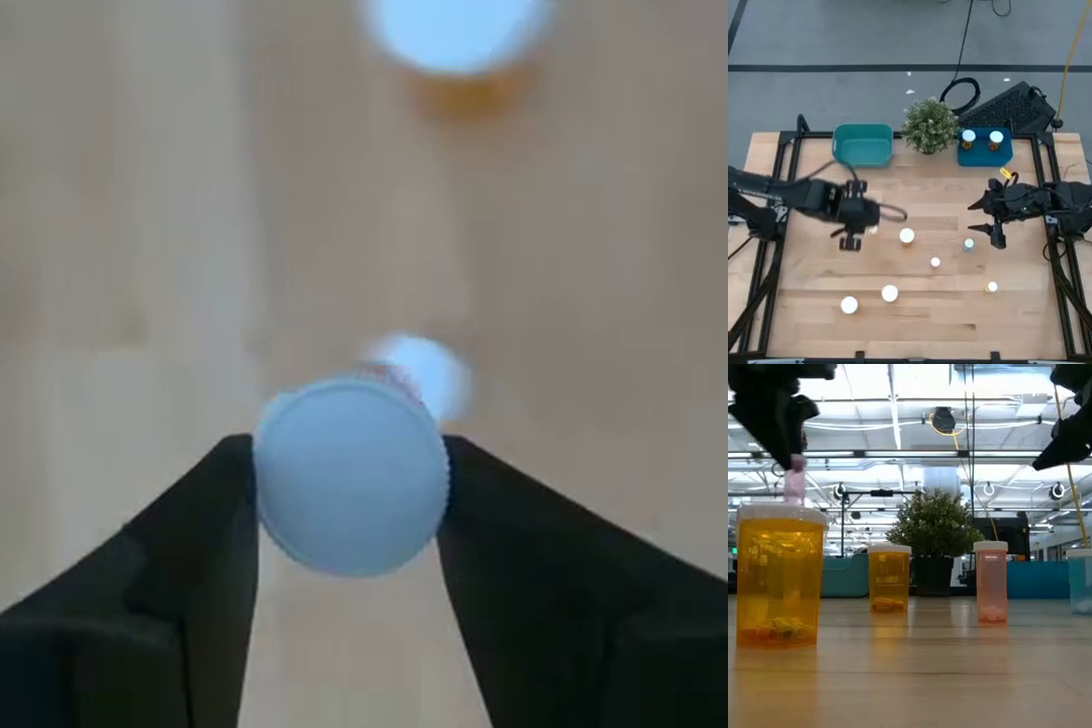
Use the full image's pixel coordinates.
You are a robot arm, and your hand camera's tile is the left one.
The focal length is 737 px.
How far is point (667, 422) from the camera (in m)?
0.239
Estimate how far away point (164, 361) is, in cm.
28.5
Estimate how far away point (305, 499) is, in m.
0.101
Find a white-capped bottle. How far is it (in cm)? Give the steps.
Pixel: (350, 475)
Edges: (257, 434), (447, 468)
Size in the image = sqrt((447 - 257)^2 + (468 - 434)^2) = 193 px
True size ≈ 2.6 cm
Depth = focal length * true size / size in the image = 737 * 2.6 / 193 = 9.9 cm
